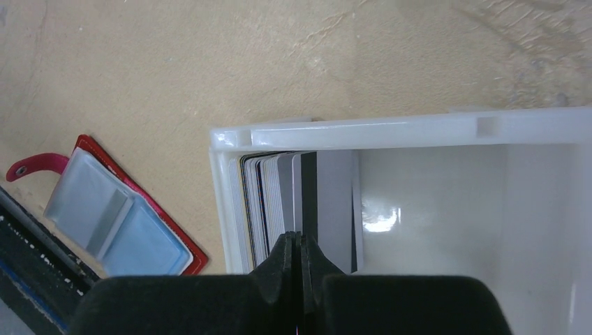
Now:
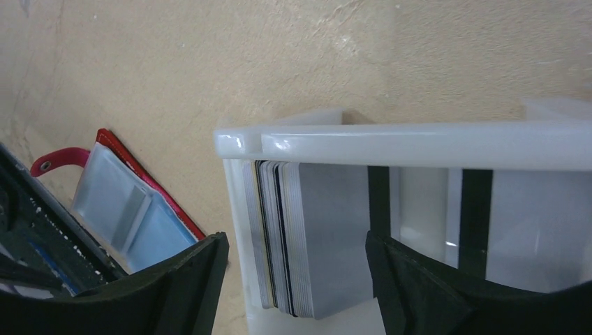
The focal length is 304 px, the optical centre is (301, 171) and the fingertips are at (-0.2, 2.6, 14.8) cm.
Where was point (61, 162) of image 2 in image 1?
[37, 168]
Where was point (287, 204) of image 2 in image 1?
[267, 195]
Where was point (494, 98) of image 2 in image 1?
[432, 110]
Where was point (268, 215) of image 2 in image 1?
[251, 205]
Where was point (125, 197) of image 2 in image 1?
[105, 200]
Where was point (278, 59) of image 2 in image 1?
[259, 75]
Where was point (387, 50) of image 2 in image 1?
[350, 70]
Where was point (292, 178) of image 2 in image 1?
[271, 172]
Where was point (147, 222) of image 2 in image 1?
[128, 224]
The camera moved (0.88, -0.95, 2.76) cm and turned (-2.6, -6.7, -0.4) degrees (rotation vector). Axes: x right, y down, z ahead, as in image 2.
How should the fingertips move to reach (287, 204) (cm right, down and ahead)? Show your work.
In image 1: (267, 195)
Lens distortion: small
With the camera's turn undone = (267, 195) rotated by (2.6, 6.7, 0.4) degrees = (303, 181)
Parallax in y = 181 - 204 = -23 px
Pixels from centre = 181 - 171 = 10 px
Depth = (focal length · move down - pixels from centre · move ahead) / parallax = (304 · (-0.95) - 10 · 2.76) / (-23) = (-288.8 - 27.6) / (-23) = -316.4 / (-23) = 13.8 cm
Right of the camera = (x - centre x) · depth / focal length = (287 - 301) · 13.8 / 304 = -0.6 cm
Down from the camera = (y - centre y) · depth / focal length = (204 - 171) · 13.8 / 304 = 1.5 cm
Offset = (right, down, depth) - fingertips = (-0.6, 1.5, 13.8) - (-0.2, 2.6, 14.8) = (-0.4, -1.1, -1.0) cm
Between the fingers? maybe
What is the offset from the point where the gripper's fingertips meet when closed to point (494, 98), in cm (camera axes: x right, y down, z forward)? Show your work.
In image 1: (432, 110)
Lens distortion: small, but the parallax is too slight for a reliable depth
Estimated depth ≈ 13.2 cm
Right of the camera = (x - centre x) · depth / focal length = (494 - 301) · 13.2 / 304 = 8.4 cm
Down from the camera = (y - centre y) · depth / focal length = (98 - 171) · 13.2 / 304 = -3.2 cm
Offset = (right, down, depth) - fingertips = (8.4, -3.2, 13.2) - (-0.2, 2.6, 14.8) = (8.6, -5.8, -1.6) cm
Between the fingers? no
